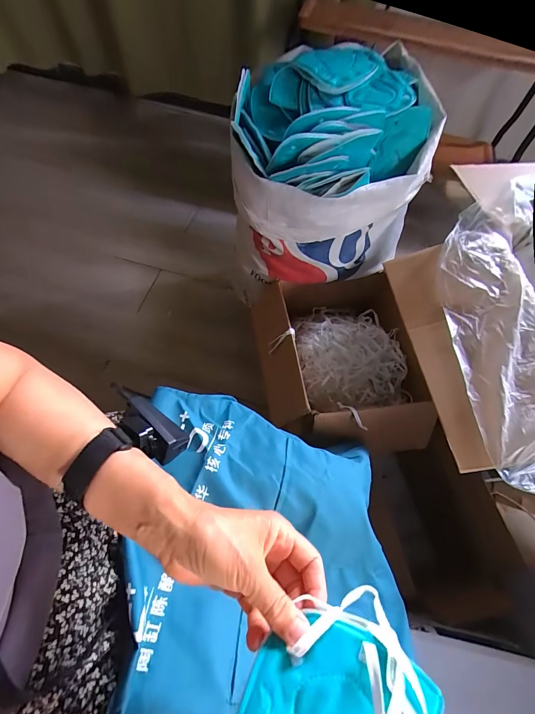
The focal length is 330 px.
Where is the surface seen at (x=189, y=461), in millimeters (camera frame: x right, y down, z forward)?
(-98, 131, 408)

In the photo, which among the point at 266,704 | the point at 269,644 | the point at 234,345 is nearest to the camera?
the point at 266,704

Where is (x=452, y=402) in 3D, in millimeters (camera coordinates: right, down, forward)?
(286, 70, 502)

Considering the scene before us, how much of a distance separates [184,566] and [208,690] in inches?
7.46

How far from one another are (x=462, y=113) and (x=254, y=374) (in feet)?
4.475

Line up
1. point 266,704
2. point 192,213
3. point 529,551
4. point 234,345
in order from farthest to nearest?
point 192,213, point 234,345, point 529,551, point 266,704

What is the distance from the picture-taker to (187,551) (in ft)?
0.767

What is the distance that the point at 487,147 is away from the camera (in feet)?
4.588

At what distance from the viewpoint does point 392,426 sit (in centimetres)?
66.0

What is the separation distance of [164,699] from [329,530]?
0.227 metres

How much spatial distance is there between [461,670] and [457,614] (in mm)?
125

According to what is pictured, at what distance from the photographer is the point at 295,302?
83.4cm

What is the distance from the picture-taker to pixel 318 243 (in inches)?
24.70

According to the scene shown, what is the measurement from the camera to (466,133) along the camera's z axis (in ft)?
4.440

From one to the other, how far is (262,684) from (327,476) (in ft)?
0.777

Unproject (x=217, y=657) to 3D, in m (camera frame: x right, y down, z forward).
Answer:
(-0.051, 0.311, 0.337)

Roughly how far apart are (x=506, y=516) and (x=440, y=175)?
4.581ft

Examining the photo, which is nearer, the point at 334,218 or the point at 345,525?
the point at 345,525

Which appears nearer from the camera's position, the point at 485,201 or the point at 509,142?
the point at 485,201

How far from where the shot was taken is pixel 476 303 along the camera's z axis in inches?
21.30

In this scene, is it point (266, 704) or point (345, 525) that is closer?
point (266, 704)

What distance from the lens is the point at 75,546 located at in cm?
31.1

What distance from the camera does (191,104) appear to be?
150.9 cm
